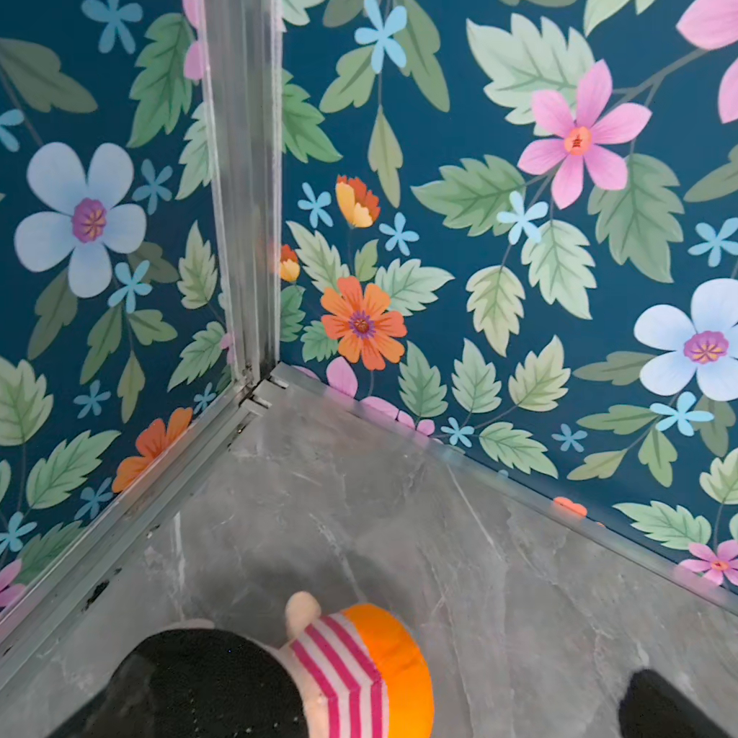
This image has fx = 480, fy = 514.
Quick one: lateral offset from the jaws to the orange hat at x=363, y=687? In cm, please. Positive means right. -1.8
How far does the hand have to reach forward to get level with the orange hat at x=363, y=687? In cm, please. 10.9
